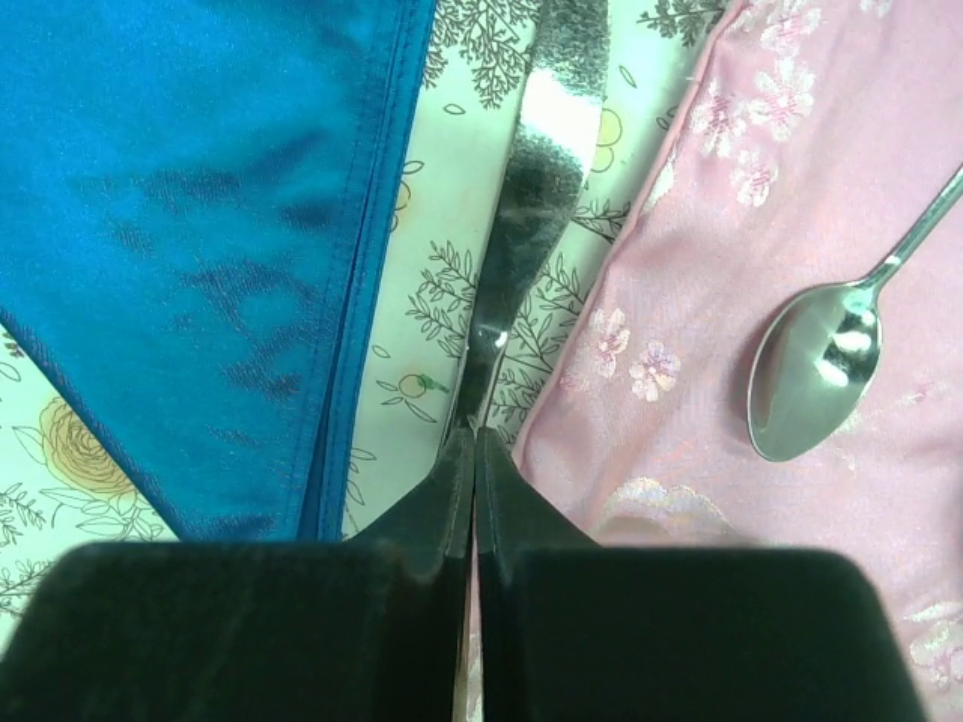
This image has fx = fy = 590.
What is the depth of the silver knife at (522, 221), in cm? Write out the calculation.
True span ≈ 2.0 cm
Edges: (496, 215), (563, 231)
Span in pixels = √((563 - 496)² + (231 - 215)²) = 69 px
Distance from the camera = focal length · true span / span in pixels = 590 · 2.0 / 69 = 17.1 cm
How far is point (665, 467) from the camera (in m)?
0.183
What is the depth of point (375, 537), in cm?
8.1
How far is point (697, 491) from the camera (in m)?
0.185
